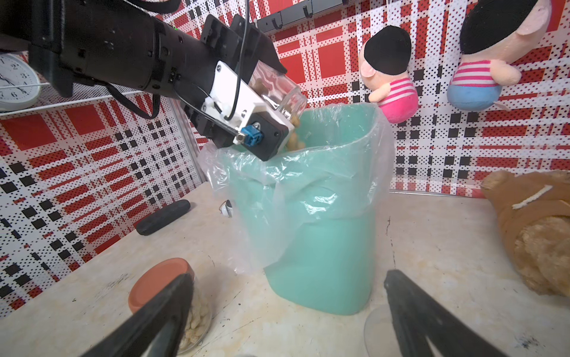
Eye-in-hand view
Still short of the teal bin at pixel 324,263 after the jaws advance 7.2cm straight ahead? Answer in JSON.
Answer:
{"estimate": true}
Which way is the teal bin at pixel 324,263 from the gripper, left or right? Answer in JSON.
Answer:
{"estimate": "right"}
